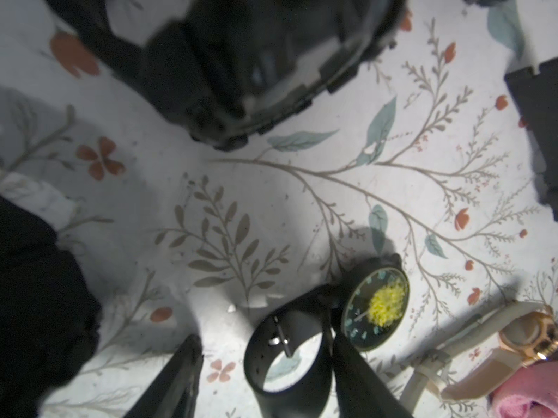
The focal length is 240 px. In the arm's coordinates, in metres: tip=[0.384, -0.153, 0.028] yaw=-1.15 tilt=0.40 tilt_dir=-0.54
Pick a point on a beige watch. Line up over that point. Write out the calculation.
Beige watch: pixel (524, 325)
Spot straight below the gripper: (257, 331)
Offset right in the image ≈ 0.170 m
Offset up in the image ≈ -0.030 m (measured parallel to the ground, though from here the point appears above the landing spot)
Image right, in the arm's axes = (cos(yaw), sin(yaw)) = (cos(-1.15), sin(-1.15)) = (0.408, -0.913)
Image up, in the arm's axes = (-sin(yaw), cos(yaw)) = (0.913, 0.408)
Move = offset right * image right + offset up * image up = 0.170 * (0.408, -0.913) + (-0.030) * (0.913, 0.408) = (0.042, -0.167) m
New position = tip + move = (0.384, -0.153) + (0.042, -0.167) = (0.426, -0.320) m
Distance to move = sqrt(0.042^2 + (-0.167)^2) = 0.172 m
Already lined up (within 0.02 m)? 0.172 >= 0.02, so no
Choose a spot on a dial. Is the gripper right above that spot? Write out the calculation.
Dial: pixel (376, 307)
Spot straight below the gripper: (257, 331)
Offset right in the image ≈ 0.052 m
Offset up in the image ≈ 0.006 m
Image right, in the arm's axes = (cos(yaw), sin(yaw)) = (cos(-1.15), sin(-1.15)) = (0.408, -0.913)
Image up, in the arm's axes = (-sin(yaw), cos(yaw)) = (0.913, 0.408)
Move = offset right * image right + offset up * image up = 0.052 * (0.408, -0.913) + 0.006 * (0.913, 0.408) = (0.027, -0.045) m
New position = tip + move = (0.384, -0.153) + (0.027, -0.045) = (0.411, -0.198) m
Distance to move = sqrt(0.027^2 + (-0.045)^2) = 0.052 m
Lined up (within 0.02 m)? 0.052 >= 0.02, so no
